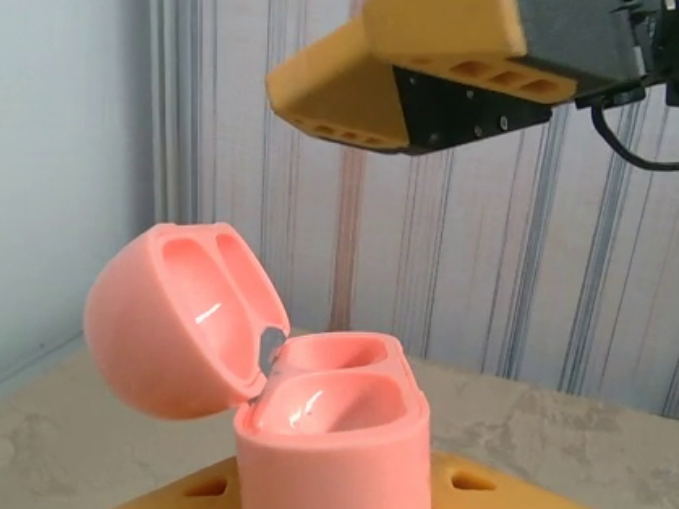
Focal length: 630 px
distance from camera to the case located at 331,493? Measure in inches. The depth is 2.3 inches.
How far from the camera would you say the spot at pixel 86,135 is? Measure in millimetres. It's 782 millimetres away.
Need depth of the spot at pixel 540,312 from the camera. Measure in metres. About 0.748 metres.
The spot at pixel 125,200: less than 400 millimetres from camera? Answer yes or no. no
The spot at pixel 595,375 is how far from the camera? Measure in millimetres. The depth is 746 millimetres.
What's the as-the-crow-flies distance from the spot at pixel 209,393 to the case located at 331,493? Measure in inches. ~0.7 inches
